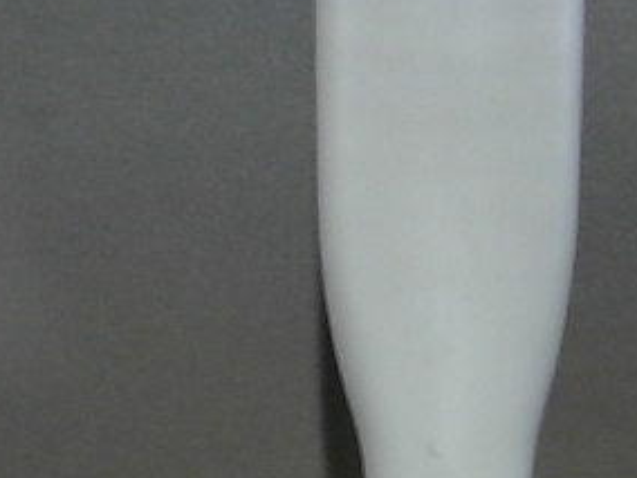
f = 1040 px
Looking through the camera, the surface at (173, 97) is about 8.4 inches away.
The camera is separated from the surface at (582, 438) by 8.0 inches.
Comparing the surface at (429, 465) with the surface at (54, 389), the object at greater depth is the surface at (54, 389).
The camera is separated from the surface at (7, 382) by 8.3 inches.
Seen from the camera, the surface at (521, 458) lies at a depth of 6.7 inches.
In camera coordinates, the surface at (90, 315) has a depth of 8.3 inches.
